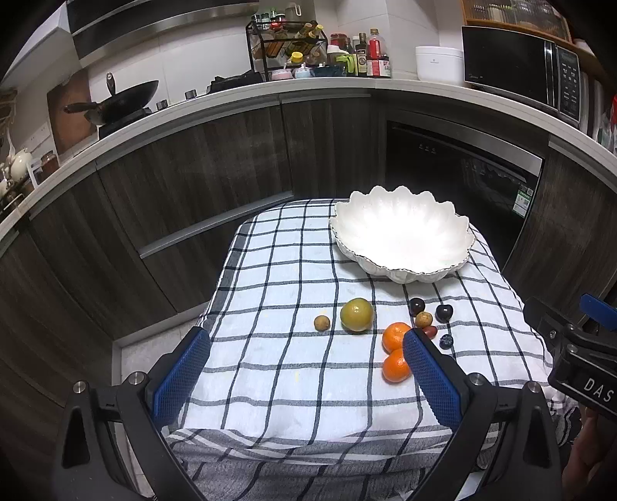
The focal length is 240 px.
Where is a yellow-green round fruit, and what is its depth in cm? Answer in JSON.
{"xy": [356, 312], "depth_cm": 31.2}
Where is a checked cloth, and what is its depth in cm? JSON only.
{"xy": [292, 411], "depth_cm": 25.1}
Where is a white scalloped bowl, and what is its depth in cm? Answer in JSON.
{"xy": [401, 235], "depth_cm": 48.0}
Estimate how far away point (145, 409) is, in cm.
5.1
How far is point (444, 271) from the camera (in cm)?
31.5
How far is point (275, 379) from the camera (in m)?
0.29
